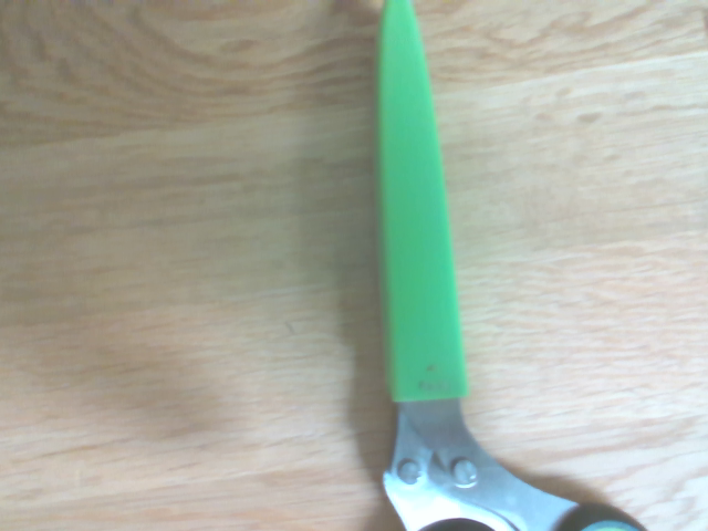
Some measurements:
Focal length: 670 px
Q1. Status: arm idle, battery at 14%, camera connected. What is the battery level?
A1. The battery is at 14%.

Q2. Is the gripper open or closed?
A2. The gripper can't be seen clearly in this photo, so I can't tell.

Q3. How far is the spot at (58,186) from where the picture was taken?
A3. 7.5 inches

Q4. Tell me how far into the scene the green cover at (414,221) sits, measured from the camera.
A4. 6.5 inches

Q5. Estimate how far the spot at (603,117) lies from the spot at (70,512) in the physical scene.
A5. 7.2 inches

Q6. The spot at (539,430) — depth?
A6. 7.3 inches

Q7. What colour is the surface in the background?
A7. Light brown

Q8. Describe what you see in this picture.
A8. A pair of metal scissors with a green cover over the blades lies on a wooden surface, with the handles partly cut off at the bottom.

